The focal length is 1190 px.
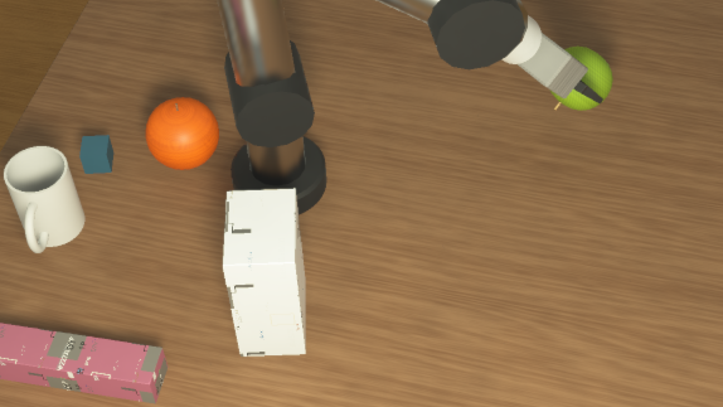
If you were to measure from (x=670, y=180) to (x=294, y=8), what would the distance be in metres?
0.534

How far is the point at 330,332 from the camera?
4.079 ft

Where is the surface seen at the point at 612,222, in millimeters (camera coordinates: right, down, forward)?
(277, 21, 1324)

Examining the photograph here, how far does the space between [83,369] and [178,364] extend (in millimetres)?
98

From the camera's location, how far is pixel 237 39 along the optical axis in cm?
115.6

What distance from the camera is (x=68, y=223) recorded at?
1.308m

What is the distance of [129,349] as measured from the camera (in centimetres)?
119.0

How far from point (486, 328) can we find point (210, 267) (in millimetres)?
305

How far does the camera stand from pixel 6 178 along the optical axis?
1267 millimetres

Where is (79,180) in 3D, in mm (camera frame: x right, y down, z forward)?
(-327, -26, 1383)

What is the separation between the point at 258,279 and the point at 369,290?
0.615 ft

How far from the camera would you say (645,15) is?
5.025ft

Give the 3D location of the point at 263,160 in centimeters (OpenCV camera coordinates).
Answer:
(-10.6, -4.6, 129.4)

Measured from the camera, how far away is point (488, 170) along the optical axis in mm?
1376

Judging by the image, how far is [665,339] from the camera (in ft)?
4.027

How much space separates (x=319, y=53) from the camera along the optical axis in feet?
4.937

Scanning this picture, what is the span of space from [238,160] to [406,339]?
0.944 feet
